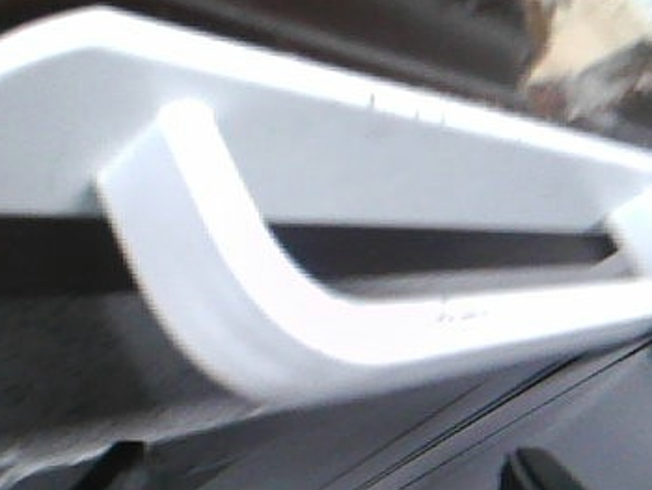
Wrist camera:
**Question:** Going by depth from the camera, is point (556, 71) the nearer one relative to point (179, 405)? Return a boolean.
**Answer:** True

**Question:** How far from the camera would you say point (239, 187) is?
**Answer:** Around 0.091 m

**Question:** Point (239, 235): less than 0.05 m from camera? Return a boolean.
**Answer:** False

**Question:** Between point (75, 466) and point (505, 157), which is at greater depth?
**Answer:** Point (75, 466)

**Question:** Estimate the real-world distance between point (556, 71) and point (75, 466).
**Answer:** Around 0.181 m

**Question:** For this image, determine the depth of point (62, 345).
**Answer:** Around 0.272 m

